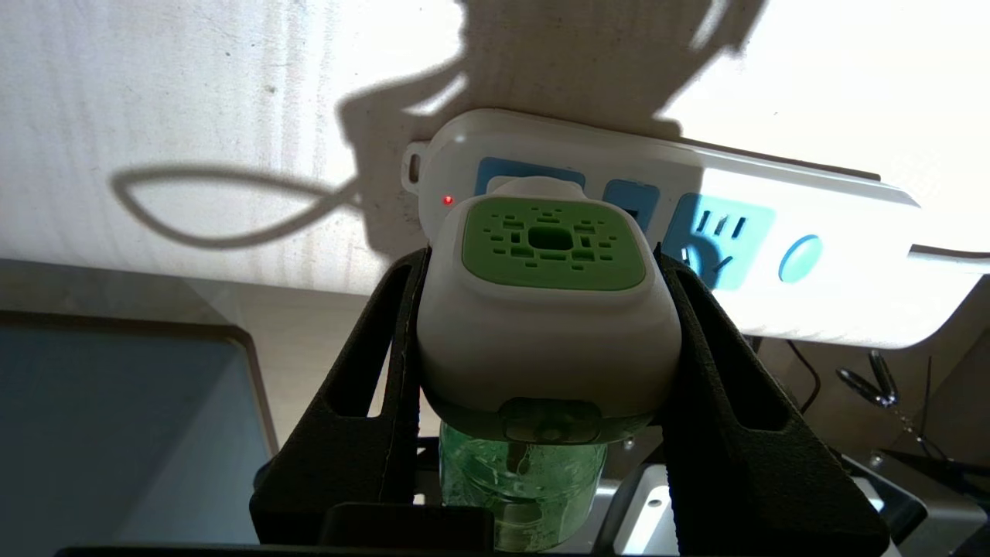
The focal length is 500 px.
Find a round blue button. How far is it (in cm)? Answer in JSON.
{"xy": [799, 257], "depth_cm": 17.3}
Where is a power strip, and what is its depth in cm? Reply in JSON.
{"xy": [773, 240], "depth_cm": 17.0}
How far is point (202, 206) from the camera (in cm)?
20.2
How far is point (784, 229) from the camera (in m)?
0.17
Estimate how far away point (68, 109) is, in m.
0.18
